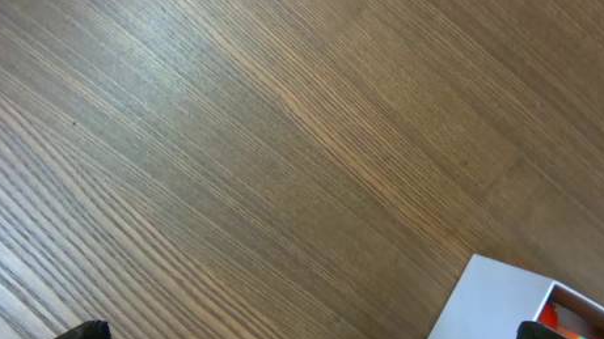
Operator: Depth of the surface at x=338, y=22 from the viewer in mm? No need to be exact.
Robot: 316
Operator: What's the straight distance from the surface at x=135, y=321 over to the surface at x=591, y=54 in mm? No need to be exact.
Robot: 403
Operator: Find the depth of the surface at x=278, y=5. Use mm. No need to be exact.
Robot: 313
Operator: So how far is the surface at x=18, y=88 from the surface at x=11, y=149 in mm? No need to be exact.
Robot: 42
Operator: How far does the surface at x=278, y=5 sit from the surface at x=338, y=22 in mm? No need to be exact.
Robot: 45
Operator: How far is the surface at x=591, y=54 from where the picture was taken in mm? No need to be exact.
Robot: 336
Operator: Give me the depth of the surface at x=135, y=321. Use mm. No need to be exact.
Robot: 293
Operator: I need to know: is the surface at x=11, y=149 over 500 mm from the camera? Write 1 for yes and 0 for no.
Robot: 0
